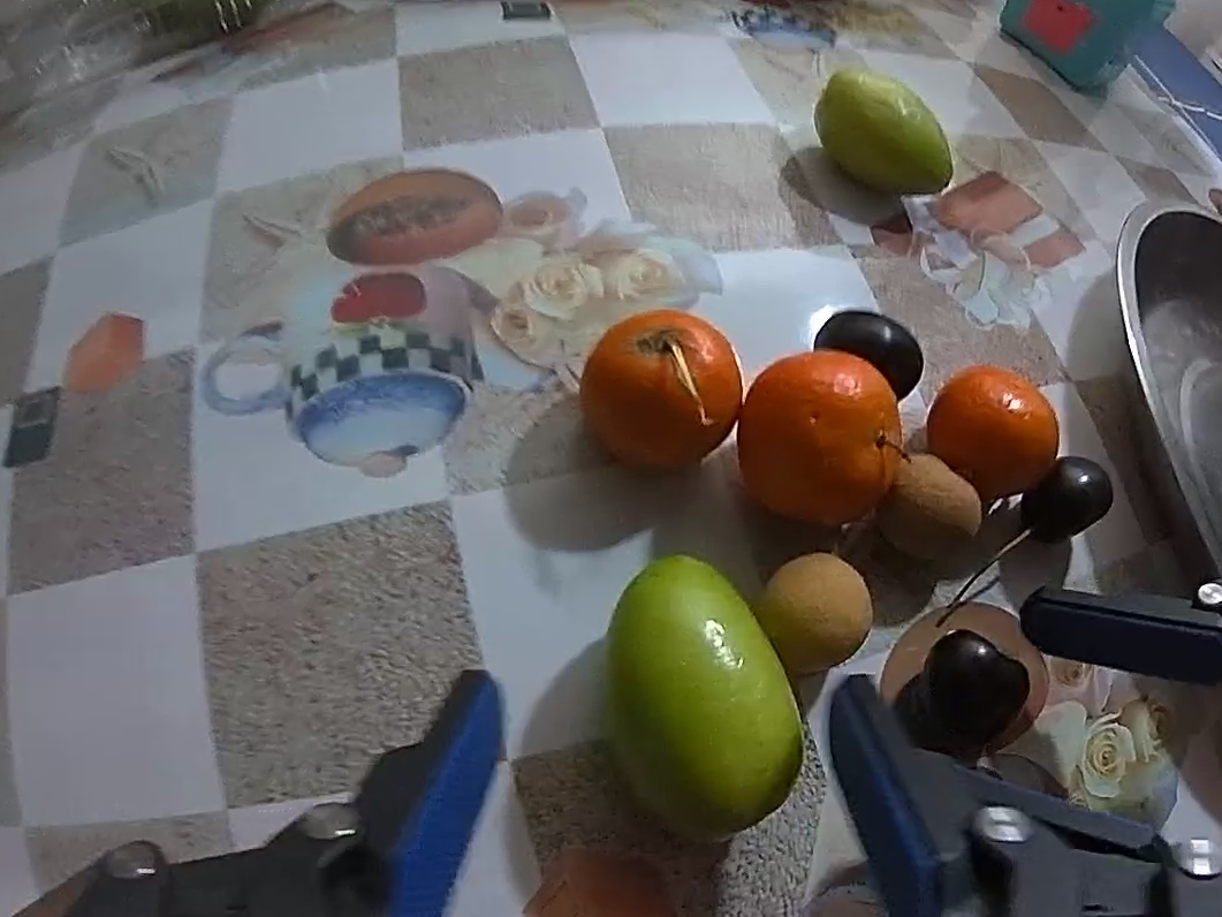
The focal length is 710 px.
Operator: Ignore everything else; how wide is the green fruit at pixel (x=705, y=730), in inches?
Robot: About 1.4 in
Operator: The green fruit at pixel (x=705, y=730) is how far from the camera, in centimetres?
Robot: About 11.7 cm
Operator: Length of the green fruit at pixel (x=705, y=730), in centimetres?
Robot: About 5.1 cm
